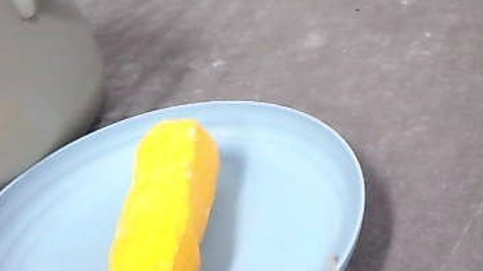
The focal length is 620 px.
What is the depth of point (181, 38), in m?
0.521
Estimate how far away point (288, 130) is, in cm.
35.5
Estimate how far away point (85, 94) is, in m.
0.382
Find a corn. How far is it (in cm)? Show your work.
Pixel: (162, 221)
Endpoints: (119, 218), (200, 239)
Apparent span = sqrt((200 - 119)^2 + (239 - 218)^2) = 84 px
Physical span: about 4.0 cm
Depth = focal length * physical span / apparent span = 620 * 4.0 / 84 = 29.5 cm
